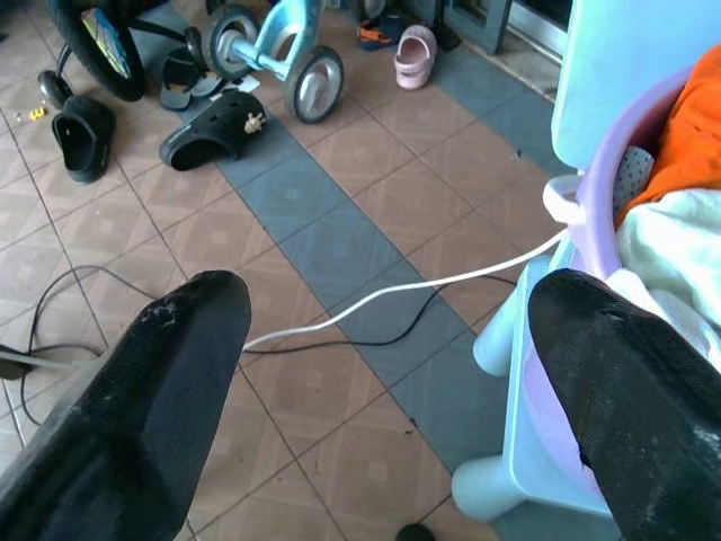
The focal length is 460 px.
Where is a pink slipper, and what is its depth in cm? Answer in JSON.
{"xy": [414, 56], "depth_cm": 114.6}
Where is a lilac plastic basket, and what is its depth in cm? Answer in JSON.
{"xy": [639, 126], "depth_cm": 28.3}
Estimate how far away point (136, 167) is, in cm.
113.1
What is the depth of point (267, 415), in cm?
83.2
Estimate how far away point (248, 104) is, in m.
1.073
